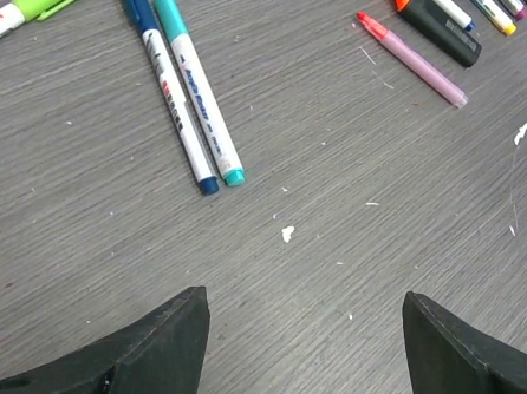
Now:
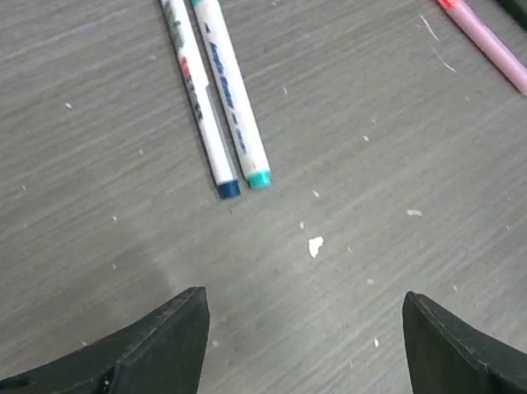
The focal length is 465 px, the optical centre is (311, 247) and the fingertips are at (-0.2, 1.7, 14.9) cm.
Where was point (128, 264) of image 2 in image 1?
[124, 252]
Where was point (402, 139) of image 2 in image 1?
[354, 144]
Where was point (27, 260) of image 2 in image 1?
[36, 250]
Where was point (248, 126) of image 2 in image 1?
[222, 134]
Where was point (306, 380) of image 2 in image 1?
[290, 352]
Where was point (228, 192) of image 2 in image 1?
[208, 188]
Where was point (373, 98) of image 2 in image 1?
[327, 111]
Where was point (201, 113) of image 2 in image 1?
[181, 123]
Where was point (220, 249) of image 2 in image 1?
[204, 237]
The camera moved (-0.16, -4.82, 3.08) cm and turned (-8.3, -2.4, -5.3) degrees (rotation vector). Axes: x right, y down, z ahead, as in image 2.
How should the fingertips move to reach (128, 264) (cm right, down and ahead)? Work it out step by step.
Match in image 1: (124, 252)
Lens distortion: small
With the camera's turn undone = (124, 252) rotated by (8.3, 2.4, 5.3) degrees = (148, 168)
Shift in y = 168 − 264 = -96 px
Pixels from centre = 168 − 247 = -79 px
Depth = (focal length × move down − pixels from centre × move ahead) ÷ shift = (465 × (-4.82) − (-79) × 3.08) ÷ (-96) = (-2241.3 − (-243.32)) ÷ (-96) = -1997.98 ÷ (-96) = 20.8 cm
Right of the camera = (x − centre x) × depth ÷ focal length = (128 − 311) × 20.8 ÷ 465 = -8.2 cm
Down from the camera = (y − centre y) × depth ÷ focal length = (264 − 247) × 20.8 ÷ 465 = 0.8 cm
From the fingertips = (right, down, depth) − fingertips = (-8.2, 0.8, 20.8) − (-0.2, 1.7, 14.9) = (-8.0, -0.9, 5.9) cm
Between the fingers? no
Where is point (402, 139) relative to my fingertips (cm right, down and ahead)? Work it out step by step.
Match in image 1: (354, 144)
Lens distortion: small
With the camera's turn undone = (354, 144) rotated by (8.3, 2.4, 5.3) degrees = (389, 75)
Shift in y = 75 − 139 = -64 px
Pixels from centre = 75 − 247 = -172 px
Depth = (focal length × move down − pixels from centre × move ahead) ÷ shift = (465 × (-4.82) − (-172) × 3.08) ÷ (-64) = (-2241.3 − (-529.76)) ÷ (-64) = -1711.54 ÷ (-64) = 26.7 cm
Right of the camera = (x − centre x) × depth ÷ focal length = (402 − 311) × 26.7 ÷ 465 = 5.2 cm
Down from the camera = (y − centre y) × depth ÷ focal length = (139 − 247) × 26.7 ÷ 465 = -6.2 cm
From the fingertips = (right, down, depth) − fingertips = (5.2, -6.2, 26.7) − (-0.2, 1.7, 14.9) = (5.4, -7.9, 11.8) cm
Between the fingers? no
